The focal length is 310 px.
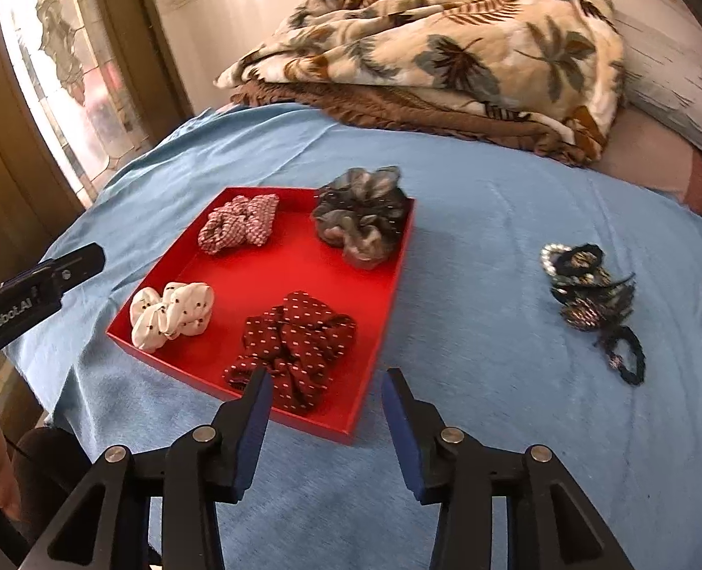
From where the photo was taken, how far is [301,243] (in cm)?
32.2

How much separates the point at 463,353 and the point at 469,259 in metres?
0.11

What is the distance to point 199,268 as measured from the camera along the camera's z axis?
1.027 ft

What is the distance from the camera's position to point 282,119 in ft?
1.86

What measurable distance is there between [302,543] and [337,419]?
0.09 meters

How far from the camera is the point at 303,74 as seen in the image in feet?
1.67

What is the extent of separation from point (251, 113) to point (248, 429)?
0.69 m

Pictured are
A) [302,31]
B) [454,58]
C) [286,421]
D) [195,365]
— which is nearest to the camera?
[286,421]

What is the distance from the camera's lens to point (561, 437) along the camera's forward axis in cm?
16.8

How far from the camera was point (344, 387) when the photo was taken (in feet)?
0.71

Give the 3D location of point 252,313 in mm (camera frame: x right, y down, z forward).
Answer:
(-88, 25, 267)

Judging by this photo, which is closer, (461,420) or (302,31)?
(461,420)

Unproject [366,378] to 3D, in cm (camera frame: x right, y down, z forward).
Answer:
(1.0, 5.7, 18.3)

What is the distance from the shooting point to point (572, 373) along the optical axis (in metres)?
0.20

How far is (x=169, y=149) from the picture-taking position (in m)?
0.58

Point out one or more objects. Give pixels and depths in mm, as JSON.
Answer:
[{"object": "red-checked scrunchie", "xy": [238, 223], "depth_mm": 317}, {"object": "grey scrunchie", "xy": [361, 213], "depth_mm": 287}, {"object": "blue sheet", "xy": [506, 400], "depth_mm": 197}, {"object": "dark red dotted scrunchie", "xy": [293, 344], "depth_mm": 197}, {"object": "red tray", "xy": [276, 274], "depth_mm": 295}, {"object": "white dotted scrunchie", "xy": [172, 313], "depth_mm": 205}]

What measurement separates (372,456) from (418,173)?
0.36 metres

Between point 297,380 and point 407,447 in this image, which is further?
point 297,380
